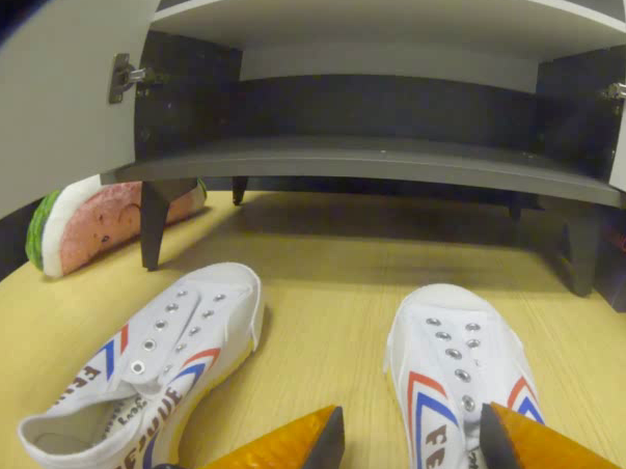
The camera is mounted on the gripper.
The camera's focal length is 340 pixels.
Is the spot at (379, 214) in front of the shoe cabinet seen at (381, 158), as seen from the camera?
no
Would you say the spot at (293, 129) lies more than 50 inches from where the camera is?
no
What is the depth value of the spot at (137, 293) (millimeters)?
Maybe 293 millimeters.
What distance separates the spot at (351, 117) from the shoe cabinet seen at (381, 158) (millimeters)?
They're about 281 millimeters apart.
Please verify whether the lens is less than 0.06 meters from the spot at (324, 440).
no
